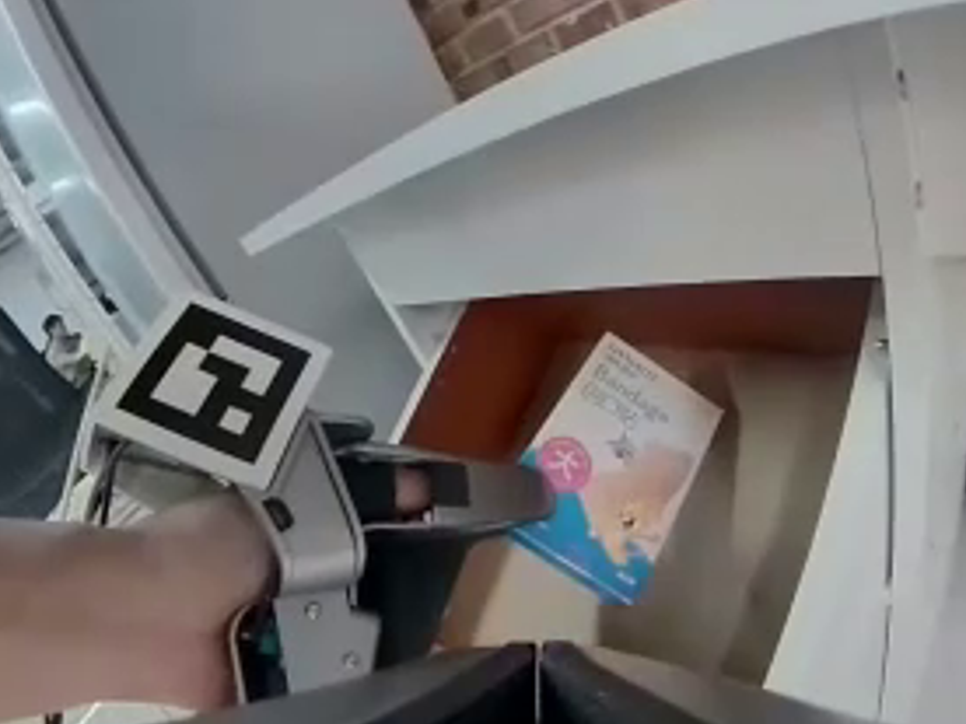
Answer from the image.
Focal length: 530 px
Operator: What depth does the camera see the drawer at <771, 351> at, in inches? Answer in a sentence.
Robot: The z-distance from the camera to the drawer at <771, 351> is 12.5 inches.
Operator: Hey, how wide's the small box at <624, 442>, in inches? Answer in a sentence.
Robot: Edge to edge, the small box at <624, 442> spans 3.4 inches.
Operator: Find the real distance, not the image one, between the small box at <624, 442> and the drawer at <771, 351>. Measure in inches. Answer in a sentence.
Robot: A straight line from the small box at <624, 442> to the drawer at <771, 351> would be 4.6 inches long.
